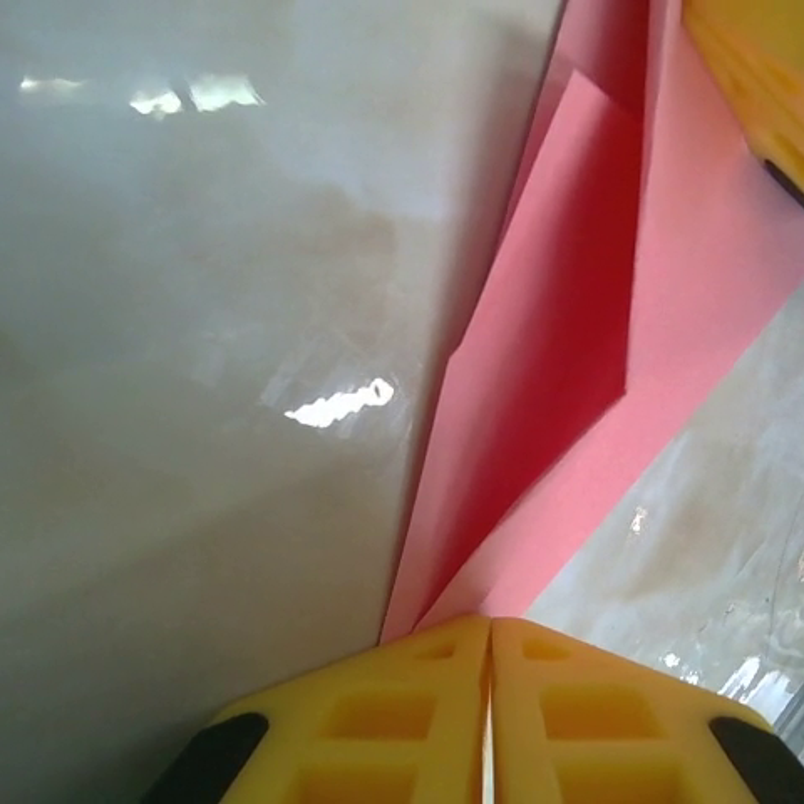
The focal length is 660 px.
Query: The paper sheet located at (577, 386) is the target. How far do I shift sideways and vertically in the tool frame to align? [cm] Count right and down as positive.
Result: [1, -4]
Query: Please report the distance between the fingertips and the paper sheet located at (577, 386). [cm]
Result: 4
